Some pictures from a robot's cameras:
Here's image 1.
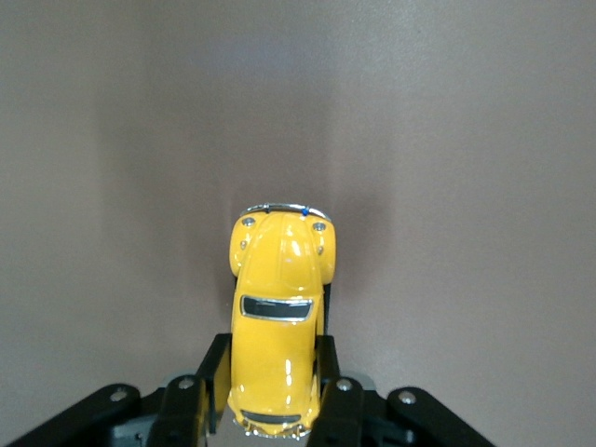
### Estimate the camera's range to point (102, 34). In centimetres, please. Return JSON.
{"value_cm": 16.7}

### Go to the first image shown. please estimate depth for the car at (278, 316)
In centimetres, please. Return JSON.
{"value_cm": 14.3}

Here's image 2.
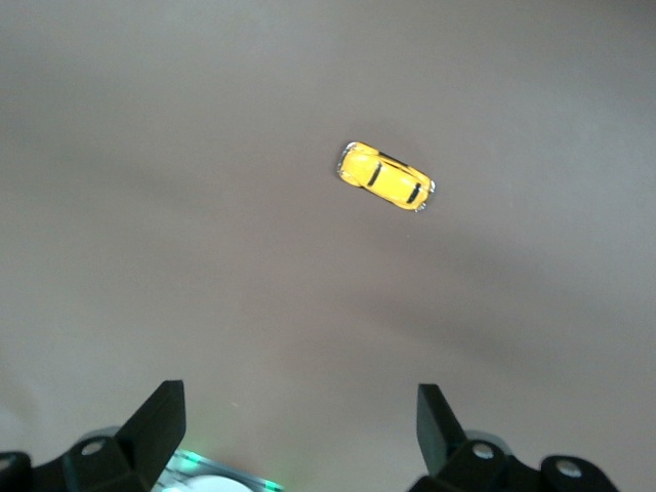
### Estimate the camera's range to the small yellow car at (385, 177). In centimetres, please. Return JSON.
{"value_cm": 43.9}

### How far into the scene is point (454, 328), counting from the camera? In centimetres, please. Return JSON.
{"value_cm": 53.3}

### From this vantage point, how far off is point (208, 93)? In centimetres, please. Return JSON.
{"value_cm": 45.3}

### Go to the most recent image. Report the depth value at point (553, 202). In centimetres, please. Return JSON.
{"value_cm": 47.3}

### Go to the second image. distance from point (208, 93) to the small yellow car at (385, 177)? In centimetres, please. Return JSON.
{"value_cm": 22.5}

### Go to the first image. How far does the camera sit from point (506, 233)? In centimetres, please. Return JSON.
{"value_cm": 17.0}

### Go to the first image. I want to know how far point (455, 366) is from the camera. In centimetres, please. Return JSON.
{"value_cm": 17.9}

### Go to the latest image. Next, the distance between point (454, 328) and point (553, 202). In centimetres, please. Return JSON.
{"value_cm": 20.1}

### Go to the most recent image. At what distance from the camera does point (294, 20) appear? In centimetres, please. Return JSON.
{"value_cm": 42.5}

